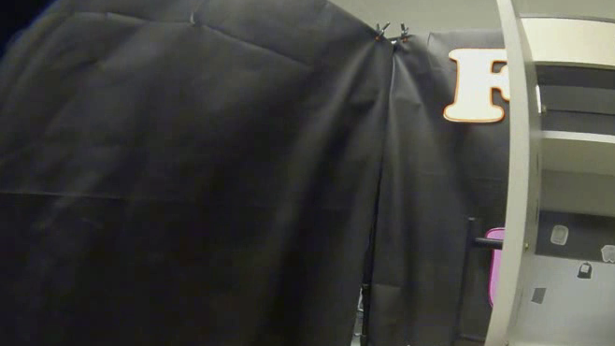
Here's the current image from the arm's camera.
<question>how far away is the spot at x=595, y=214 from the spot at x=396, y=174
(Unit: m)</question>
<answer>0.541 meters.</answer>
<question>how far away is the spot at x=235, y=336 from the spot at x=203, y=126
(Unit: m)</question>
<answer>0.454 meters.</answer>
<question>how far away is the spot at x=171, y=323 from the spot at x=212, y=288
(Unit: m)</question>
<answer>0.110 meters.</answer>
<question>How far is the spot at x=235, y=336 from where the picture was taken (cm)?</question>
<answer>51.2 centimeters.</answer>
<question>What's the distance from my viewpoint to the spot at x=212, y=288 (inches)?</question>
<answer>19.6 inches.</answer>
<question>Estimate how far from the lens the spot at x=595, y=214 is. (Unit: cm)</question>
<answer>41.7 centimeters.</answer>
